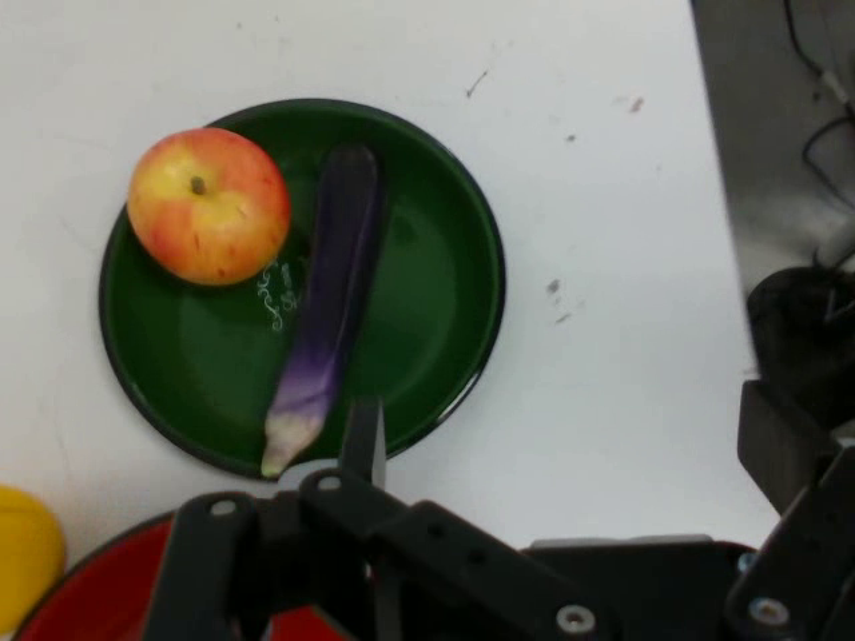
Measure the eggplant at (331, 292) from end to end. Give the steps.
Real span ≈ 18.1 cm
Edges: (293, 463), (365, 146)
Span in pixels = √((365 - 293)² + (463 - 146)²) = 325 px
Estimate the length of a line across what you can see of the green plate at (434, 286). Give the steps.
Real span ≈ 21.9 cm
Edges: (100, 319), (502, 249)
Span in pixels = √((502 - 100)² + (319 - 249)²) = 408 px
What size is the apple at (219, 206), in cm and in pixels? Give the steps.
Real span ≈ 8.1 cm
Edges: (127, 206), (289, 206)
Span in pixels = 289 - 127 = 162 px
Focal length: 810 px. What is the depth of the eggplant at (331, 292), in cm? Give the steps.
Distance = focal length × real span / span in pixels = 810 × 18.1 / 325 = 45.1 cm
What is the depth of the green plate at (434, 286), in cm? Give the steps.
Distance = focal length × real span / span in pixels = 810 × 21.9 / 408 = 43.5 cm
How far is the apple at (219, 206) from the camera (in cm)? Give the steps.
Distance = focal length × real span / span in pixels = 810 × 8.1 / 162 = 40.5 cm
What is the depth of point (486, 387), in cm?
44.9
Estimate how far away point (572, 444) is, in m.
0.438
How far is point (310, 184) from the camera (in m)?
0.483
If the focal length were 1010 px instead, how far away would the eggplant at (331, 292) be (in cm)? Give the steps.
Distance = focal length × real span / span in pixels = 1010 × 18.1 / 325 = 56.2 cm
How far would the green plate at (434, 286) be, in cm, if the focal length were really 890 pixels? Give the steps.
Distance = focal length × real span / span in pixels = 890 × 21.9 / 408 = 47.8 cm
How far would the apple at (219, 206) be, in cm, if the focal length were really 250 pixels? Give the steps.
Distance = focal length × real span / span in pixels = 250 × 8.1 / 162 = 12.5 cm
